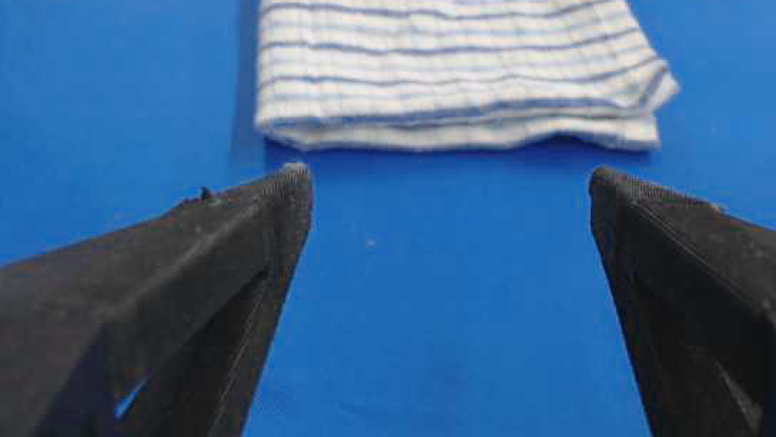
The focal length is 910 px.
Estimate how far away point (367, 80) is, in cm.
39.5
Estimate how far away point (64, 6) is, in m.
0.437
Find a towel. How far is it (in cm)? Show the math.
Pixel: (457, 34)
Endpoints: (258, 37), (645, 37)
Span in pixels = 645 - 258 = 387 px
Physical span ~ 18.2 cm
Distance = focal length * physical span / span in pixels = 910 * 18.2 / 387 = 42.8 cm
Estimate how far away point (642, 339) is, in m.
0.136
